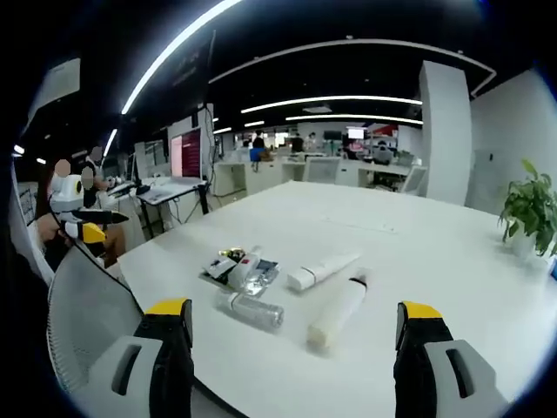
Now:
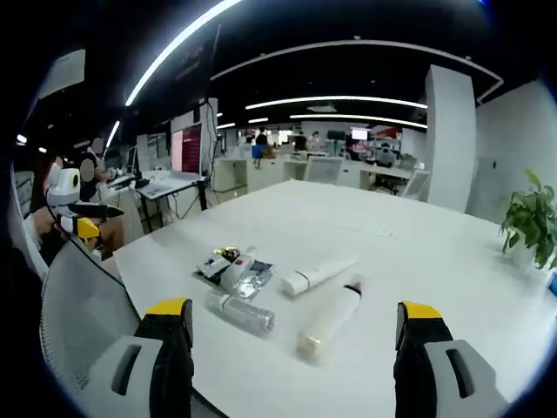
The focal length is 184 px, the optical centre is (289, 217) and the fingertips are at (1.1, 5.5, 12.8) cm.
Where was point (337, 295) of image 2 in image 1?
[343, 288]
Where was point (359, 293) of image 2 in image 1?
[364, 285]
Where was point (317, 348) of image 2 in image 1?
[327, 340]
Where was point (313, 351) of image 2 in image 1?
[324, 343]
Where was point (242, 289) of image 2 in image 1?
[249, 287]
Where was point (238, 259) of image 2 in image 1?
[244, 259]
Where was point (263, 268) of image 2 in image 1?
[269, 267]
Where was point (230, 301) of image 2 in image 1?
[238, 299]
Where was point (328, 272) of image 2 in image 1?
[333, 267]
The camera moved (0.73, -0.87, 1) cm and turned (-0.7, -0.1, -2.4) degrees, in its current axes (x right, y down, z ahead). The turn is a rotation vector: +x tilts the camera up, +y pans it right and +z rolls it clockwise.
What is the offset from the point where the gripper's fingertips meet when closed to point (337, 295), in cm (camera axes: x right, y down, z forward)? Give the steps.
Same point in image 1: (343, 288)
Lens distortion: small
Without the rotation = (343, 288) rotated by (0.7, 0.1, 2.4) degrees = (340, 288)
Disparity in y = 288 - 295 = -7 px, too small to triangulate
Depth ~ 26.9 cm
Right of the camera ~ 7.6 cm
Down from the camera ~ 12.5 cm
From the fingertips = (right, down, depth) - fingertips = (7.6, 12.5, 26.9) - (1.1, 5.5, 12.8) = (6.5, 7.0, 14.1) cm
Would closing now pinch that exact spot? no
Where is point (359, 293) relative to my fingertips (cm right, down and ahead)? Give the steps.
Same point in image 1: (364, 285)
Lens distortion: too large to triangulate
Depth ~ 27.4 cm
Right of the camera ~ 11.6 cm
Down from the camera ~ 12.9 cm
From the fingertips = (right, down, depth) - fingertips = (11.6, 12.9, 27.4) - (1.1, 5.5, 12.8) = (10.5, 7.4, 14.6) cm
Would closing now pinch that exact spot? no
